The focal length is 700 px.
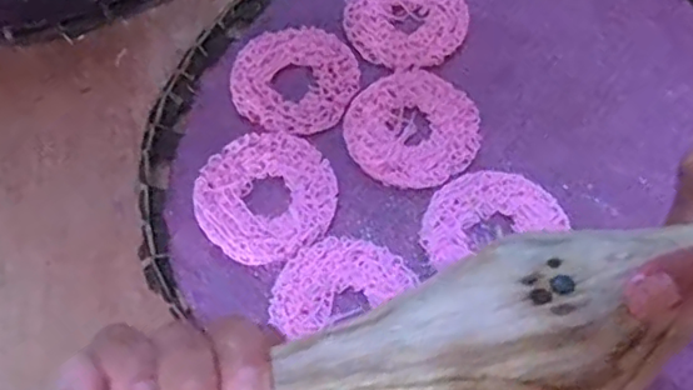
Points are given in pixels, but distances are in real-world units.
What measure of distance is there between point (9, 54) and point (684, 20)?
44.9 centimetres

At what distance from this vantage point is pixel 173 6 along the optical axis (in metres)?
0.487

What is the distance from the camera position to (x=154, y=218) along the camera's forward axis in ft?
1.318

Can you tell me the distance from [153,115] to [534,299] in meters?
0.283

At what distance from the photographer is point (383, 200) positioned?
16.01 inches

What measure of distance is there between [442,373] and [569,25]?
1.041 feet

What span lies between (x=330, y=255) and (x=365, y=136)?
0.081 metres

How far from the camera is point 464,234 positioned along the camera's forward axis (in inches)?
15.48

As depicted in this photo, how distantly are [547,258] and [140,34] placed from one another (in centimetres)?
34.0

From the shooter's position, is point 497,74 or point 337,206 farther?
point 497,74

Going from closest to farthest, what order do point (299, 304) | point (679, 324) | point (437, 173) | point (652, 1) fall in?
point (679, 324), point (299, 304), point (437, 173), point (652, 1)

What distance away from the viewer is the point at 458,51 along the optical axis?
45.2 cm

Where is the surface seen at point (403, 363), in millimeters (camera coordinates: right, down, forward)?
(19, 55, 229)

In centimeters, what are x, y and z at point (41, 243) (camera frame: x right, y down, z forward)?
(-17.6, 2.8, 40.4)

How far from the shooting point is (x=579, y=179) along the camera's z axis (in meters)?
0.413

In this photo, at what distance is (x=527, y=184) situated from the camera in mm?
409

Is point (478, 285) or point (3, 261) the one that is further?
point (3, 261)

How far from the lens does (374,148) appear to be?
0.420 m

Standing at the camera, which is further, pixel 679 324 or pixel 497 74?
pixel 497 74

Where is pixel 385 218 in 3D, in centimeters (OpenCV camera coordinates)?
(2.3, 1.3, 40.1)

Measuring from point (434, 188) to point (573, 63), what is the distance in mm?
133

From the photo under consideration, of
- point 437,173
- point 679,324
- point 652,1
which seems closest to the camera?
point 679,324

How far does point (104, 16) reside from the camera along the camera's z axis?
47.9 centimetres
